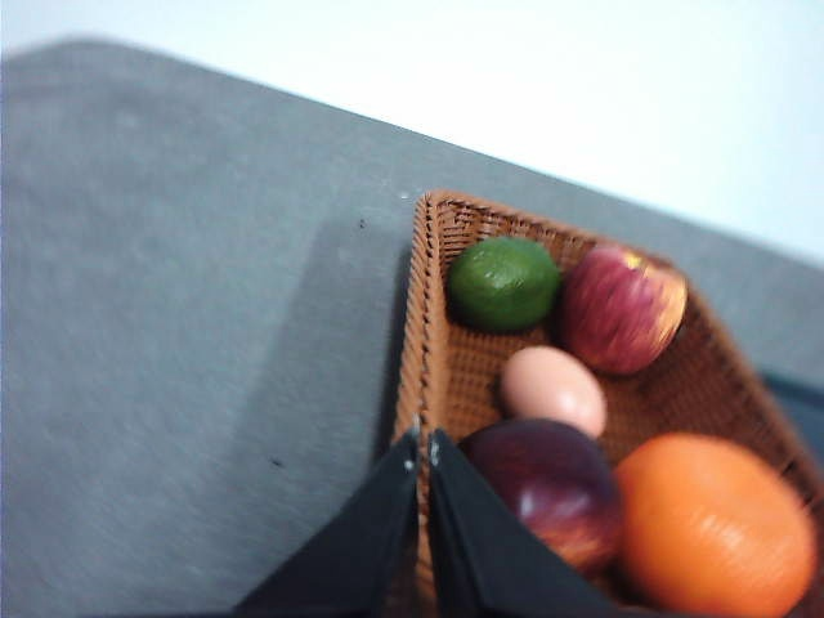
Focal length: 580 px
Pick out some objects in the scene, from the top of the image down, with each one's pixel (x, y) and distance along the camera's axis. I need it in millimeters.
1. red apple: [619, 310], 338 mm
2. pink egg: [541, 381], 287 mm
3. brown wicker basket: [701, 383], 341 mm
4. red apple: [554, 478], 202 mm
5. orange fruit: [710, 528], 212 mm

